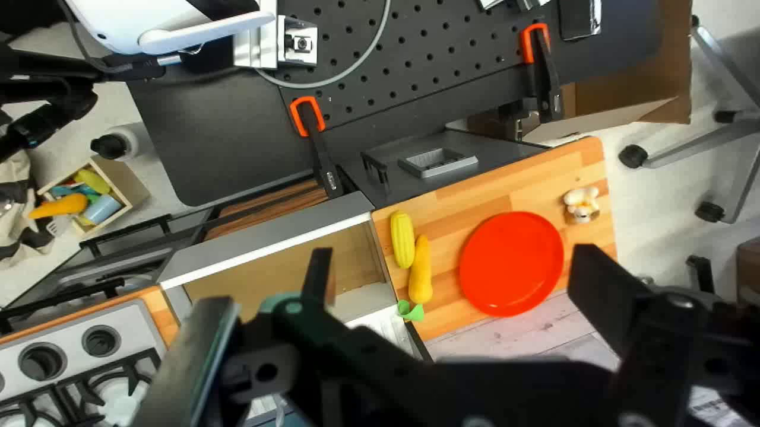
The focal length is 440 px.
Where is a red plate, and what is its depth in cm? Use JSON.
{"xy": [510, 260], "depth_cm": 72.5}
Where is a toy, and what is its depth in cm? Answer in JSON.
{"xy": [579, 199], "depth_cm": 70.2}
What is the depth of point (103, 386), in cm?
63.7
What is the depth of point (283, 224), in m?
0.818
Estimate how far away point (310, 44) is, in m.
0.445
